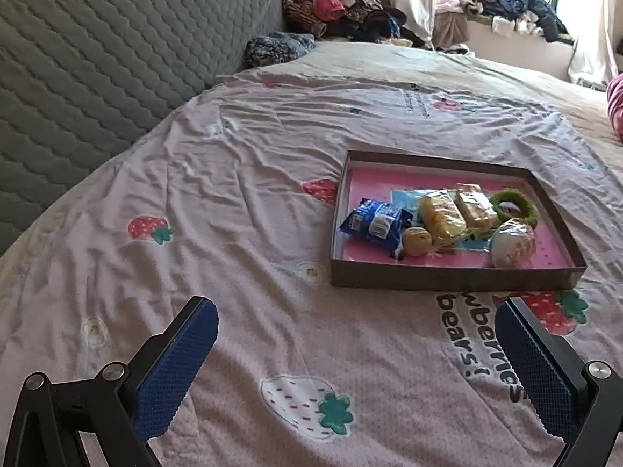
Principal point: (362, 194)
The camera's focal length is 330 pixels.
(1) What is the 3D position of the blue snack packet relative to the camera, given as x, y, z in centimeters with axes x right, y down, z forward?
Solution: (1.7, 2.1, 37.6)
